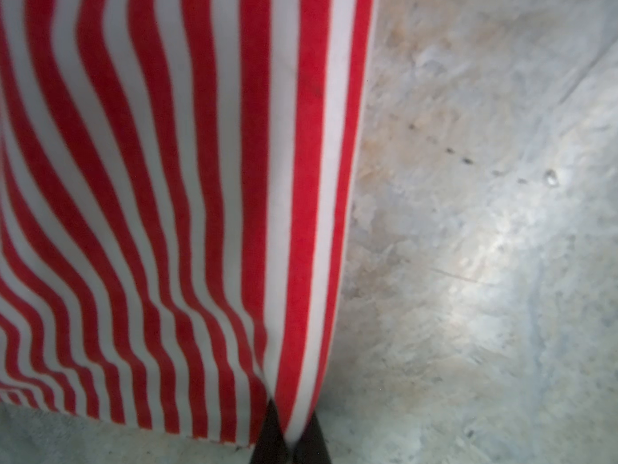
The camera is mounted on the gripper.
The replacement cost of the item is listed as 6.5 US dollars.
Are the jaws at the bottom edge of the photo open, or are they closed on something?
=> The jaws are closed on a corner of the fabric.
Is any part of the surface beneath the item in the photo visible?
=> Yes, it is visible.
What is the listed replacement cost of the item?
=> 6.5 US dollars
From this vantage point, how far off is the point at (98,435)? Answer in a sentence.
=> I'd estimate 4.5 in.
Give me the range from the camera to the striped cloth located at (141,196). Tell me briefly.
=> Close to 2.8 in.
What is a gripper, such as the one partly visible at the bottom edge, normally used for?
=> A gripper is normally used for grasping, holding and moving objects.
